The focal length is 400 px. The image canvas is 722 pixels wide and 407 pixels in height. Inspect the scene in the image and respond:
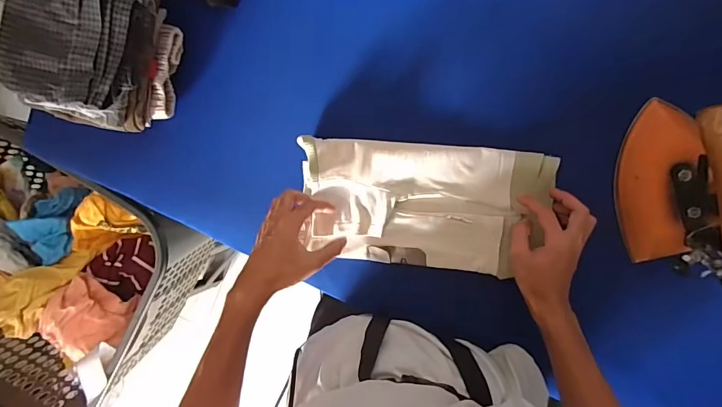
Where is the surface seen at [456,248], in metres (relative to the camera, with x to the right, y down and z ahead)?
(0.129, 0.060, 0.540)

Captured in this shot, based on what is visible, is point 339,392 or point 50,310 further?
point 50,310

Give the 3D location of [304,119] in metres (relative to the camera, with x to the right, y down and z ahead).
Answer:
(-0.100, -0.149, 0.710)

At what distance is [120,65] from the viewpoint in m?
0.47

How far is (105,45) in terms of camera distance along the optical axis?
467 millimetres

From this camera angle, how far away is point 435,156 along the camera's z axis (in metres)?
0.53

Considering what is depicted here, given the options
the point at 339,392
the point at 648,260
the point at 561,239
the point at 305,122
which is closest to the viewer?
the point at 339,392

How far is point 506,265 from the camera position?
0.53 meters

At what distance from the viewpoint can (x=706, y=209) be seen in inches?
18.74

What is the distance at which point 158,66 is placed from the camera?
55.5cm

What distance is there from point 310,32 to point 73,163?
1.344 ft

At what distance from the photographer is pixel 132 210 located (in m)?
0.62

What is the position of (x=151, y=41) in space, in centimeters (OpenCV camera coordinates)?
(-28.8, -22.3, 55.1)

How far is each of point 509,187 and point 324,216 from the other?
248 mm

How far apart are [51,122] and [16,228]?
0.27 m

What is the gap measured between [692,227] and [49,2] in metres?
0.81

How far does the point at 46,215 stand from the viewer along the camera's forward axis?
2.353 feet

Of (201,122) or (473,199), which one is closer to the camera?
(473,199)

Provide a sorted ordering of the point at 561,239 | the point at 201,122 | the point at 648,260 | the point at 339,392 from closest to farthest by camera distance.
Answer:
the point at 339,392, the point at 561,239, the point at 648,260, the point at 201,122

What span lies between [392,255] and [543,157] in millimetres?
231

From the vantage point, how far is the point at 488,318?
63.9 centimetres

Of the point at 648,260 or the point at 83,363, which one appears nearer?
the point at 648,260

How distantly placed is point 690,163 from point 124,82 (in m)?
0.69
